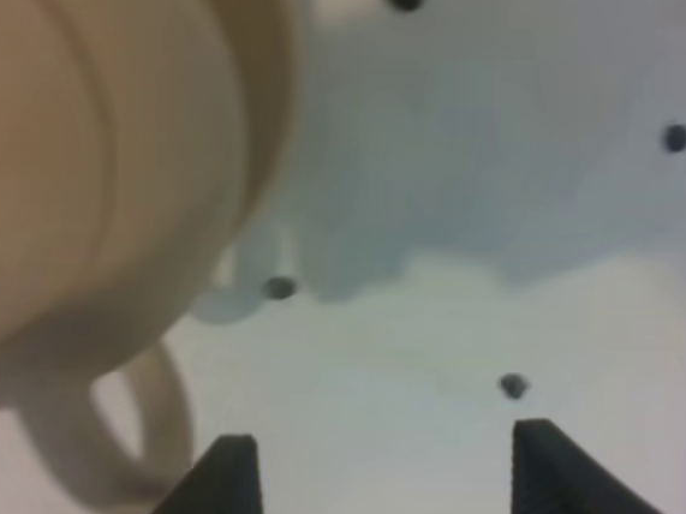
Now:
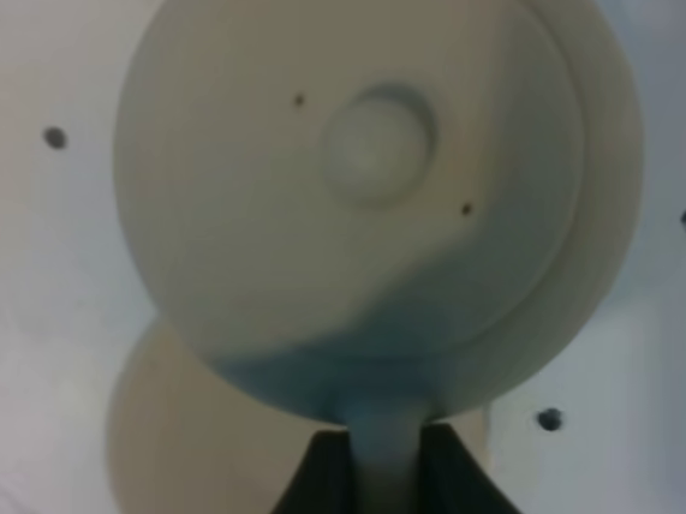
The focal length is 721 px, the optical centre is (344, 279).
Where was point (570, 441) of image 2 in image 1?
[440, 20]
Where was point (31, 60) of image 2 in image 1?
out of view
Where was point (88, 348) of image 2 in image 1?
out of view
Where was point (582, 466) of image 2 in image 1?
[464, 59]
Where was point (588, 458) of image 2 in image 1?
[471, 44]
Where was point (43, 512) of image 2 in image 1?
out of view
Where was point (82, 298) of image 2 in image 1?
out of view
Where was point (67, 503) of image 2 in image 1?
out of view
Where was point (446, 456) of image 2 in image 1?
on the gripper
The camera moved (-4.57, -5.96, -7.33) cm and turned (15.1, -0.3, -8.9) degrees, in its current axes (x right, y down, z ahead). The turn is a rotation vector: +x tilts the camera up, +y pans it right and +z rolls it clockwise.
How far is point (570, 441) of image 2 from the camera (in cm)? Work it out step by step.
In image 1: (440, 20)
Lens distortion: small
With the camera's turn undone = (440, 20) rotated by (-15.1, 0.3, 8.9) degrees = (461, 236)
Disparity in y = 236 - 441 = -205 px
Pixels from centre = 236 - 279 = -43 px
Depth = (focal length · move down - pixels from centre · move ahead) / disparity = (721 · (-5.96) - (-43) · (-7.33)) / (-205) = (-4297.16 - 315.19) / (-205) = -4612.35 / (-205) = 22.5 cm
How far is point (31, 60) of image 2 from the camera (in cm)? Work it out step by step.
In image 1: out of view, so can't triangulate
Depth by eye ≈ 20.5 cm
